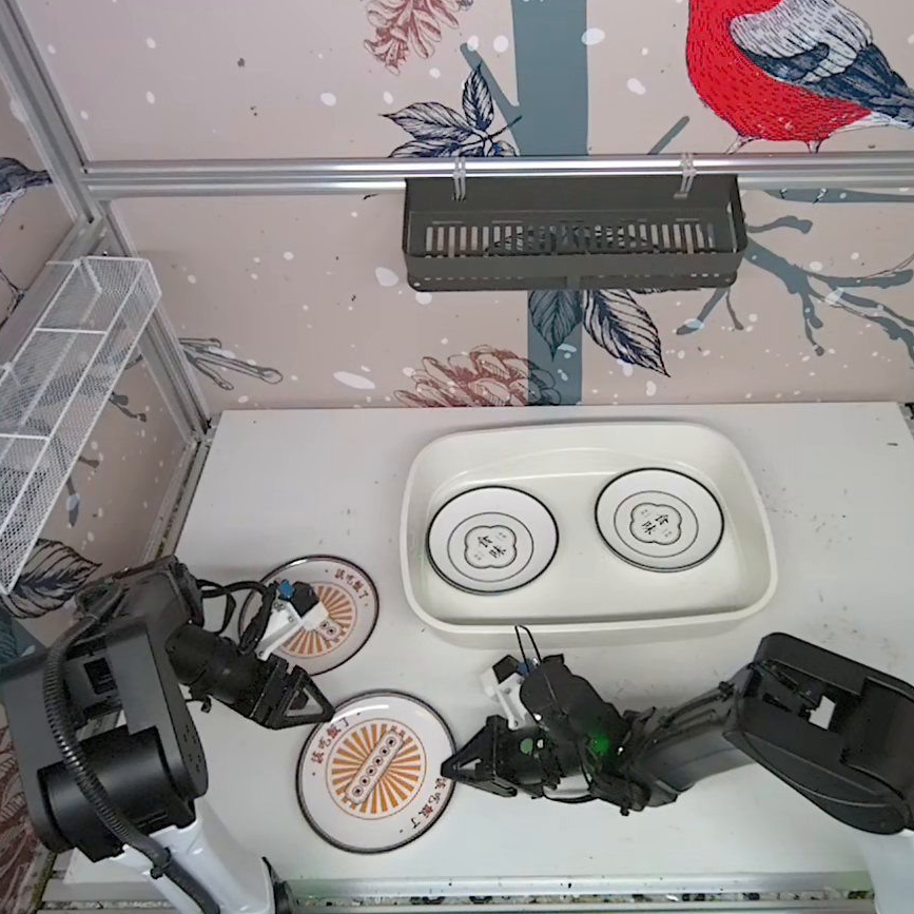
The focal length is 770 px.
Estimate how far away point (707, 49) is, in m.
0.87
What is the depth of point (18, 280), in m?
0.87
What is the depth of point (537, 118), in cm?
93.1
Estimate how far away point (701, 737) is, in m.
0.60
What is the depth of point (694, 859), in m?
0.82
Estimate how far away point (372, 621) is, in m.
0.98
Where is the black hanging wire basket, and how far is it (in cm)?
(523, 232), 108.0 cm
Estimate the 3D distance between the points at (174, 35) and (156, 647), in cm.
71.5
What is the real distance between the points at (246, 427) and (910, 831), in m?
1.07
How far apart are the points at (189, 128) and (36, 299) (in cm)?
27.1
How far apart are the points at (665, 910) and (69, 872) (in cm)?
63.4
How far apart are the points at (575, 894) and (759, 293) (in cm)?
82.8
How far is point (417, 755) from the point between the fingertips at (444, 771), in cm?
3.8
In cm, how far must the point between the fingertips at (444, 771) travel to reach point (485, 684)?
10.5
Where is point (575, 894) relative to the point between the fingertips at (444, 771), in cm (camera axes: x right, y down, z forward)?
14.4, 11.1, -5.3
